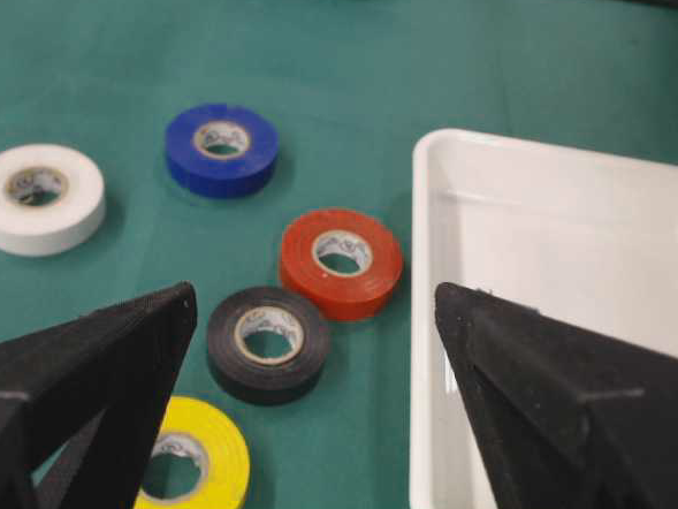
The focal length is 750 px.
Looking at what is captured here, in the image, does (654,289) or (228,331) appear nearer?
(228,331)

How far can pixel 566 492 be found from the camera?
114 mm

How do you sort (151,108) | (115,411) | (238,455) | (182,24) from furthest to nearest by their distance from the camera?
(182,24) → (151,108) → (238,455) → (115,411)

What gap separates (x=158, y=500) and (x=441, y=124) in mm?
345

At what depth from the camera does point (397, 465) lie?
0.372m

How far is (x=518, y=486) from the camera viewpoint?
0.383 feet

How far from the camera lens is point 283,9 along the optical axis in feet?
2.046

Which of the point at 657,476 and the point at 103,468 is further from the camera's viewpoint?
the point at 103,468

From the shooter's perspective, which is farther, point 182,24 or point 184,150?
point 182,24

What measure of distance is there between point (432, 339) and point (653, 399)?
0.304m

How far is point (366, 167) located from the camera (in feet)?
1.679

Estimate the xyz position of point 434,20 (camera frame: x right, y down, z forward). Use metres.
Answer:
(0.082, -0.202, 0.649)

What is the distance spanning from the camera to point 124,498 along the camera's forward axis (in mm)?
117

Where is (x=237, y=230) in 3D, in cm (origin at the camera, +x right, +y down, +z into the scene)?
(-6.2, -1.4, 45.7)

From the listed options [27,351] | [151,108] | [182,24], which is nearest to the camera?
[27,351]

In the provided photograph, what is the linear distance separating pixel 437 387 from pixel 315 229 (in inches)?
4.63

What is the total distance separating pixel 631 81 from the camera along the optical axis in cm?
63.3

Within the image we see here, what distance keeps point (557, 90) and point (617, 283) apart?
198mm

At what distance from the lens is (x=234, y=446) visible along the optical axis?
0.347 meters

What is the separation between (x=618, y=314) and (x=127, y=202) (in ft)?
1.018

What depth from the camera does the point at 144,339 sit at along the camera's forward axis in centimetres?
12.2

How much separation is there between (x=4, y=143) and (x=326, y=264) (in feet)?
0.721

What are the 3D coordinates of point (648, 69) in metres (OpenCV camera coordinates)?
(0.267, -0.159, 0.649)
